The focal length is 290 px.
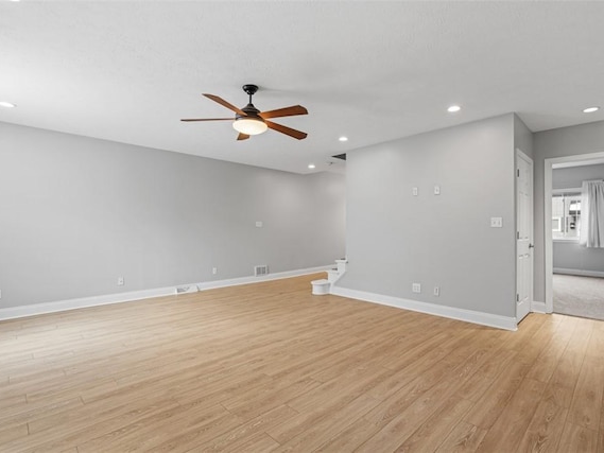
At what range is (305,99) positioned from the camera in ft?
10.9

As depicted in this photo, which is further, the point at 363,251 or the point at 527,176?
the point at 363,251

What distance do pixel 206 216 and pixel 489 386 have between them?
551cm

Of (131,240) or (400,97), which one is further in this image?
(131,240)

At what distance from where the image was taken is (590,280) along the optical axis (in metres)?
6.27

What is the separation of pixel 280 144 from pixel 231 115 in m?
1.45

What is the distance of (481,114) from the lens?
3.59 meters

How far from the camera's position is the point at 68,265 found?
473cm

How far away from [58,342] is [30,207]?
2271 millimetres

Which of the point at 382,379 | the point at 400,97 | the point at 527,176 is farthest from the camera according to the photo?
the point at 527,176

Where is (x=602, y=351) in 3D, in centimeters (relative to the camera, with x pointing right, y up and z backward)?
(308, -128, -284)

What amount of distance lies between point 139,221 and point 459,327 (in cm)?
542

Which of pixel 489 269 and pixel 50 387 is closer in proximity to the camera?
pixel 50 387

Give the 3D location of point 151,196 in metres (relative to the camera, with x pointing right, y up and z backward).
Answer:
(-2.77, 0.55, -5.54)

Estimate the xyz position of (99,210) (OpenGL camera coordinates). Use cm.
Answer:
(-336, 27, -501)

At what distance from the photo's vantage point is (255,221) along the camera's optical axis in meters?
7.04

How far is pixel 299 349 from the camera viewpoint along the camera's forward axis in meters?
3.05

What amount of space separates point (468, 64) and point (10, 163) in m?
5.93

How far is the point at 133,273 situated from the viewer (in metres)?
5.32

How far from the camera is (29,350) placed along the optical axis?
319cm

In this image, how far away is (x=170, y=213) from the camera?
576 centimetres

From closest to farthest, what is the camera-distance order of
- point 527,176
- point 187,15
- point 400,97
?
point 187,15 → point 400,97 → point 527,176

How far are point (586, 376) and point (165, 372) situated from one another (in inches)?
143
